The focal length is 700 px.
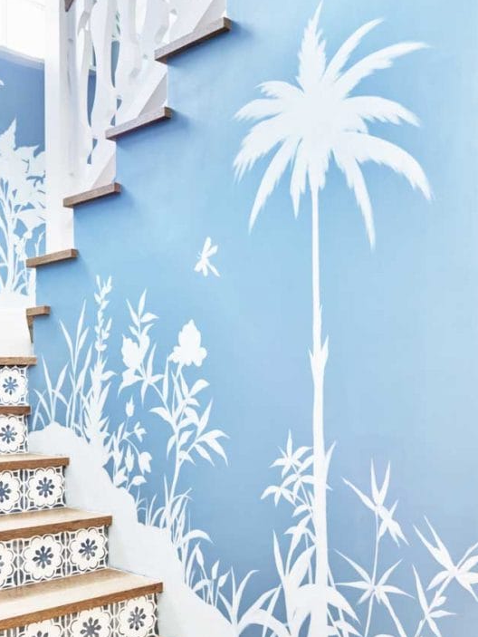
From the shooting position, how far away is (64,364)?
2483mm

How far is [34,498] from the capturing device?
7.68 ft

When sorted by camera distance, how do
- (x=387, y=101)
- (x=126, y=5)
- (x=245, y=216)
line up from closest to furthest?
(x=387, y=101) < (x=245, y=216) < (x=126, y=5)

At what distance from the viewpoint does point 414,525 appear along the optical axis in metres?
1.46

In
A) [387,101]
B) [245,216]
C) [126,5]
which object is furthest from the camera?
[126,5]

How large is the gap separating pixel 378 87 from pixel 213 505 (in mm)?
1141

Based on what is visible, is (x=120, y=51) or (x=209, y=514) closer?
(x=209, y=514)

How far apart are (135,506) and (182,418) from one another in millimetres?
365

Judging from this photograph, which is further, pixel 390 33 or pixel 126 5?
pixel 126 5

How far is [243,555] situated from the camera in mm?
1816

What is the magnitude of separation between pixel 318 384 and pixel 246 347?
10.1 inches

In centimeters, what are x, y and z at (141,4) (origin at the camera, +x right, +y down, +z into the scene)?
(-45, -146, 341)

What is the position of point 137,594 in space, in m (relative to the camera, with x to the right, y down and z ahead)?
(-0.30, 0.80, 1.99)

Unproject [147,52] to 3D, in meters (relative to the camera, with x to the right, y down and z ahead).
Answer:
(-0.29, -0.85, 2.34)

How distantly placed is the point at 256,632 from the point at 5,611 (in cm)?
65

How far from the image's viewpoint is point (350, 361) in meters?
1.62

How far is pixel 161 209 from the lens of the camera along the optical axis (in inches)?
84.2

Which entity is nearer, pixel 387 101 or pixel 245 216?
pixel 387 101

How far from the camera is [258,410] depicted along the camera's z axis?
5.94 feet

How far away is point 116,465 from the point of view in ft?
7.35

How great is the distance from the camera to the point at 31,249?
383 cm

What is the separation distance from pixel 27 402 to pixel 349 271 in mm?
1509

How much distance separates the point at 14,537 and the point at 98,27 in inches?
69.9
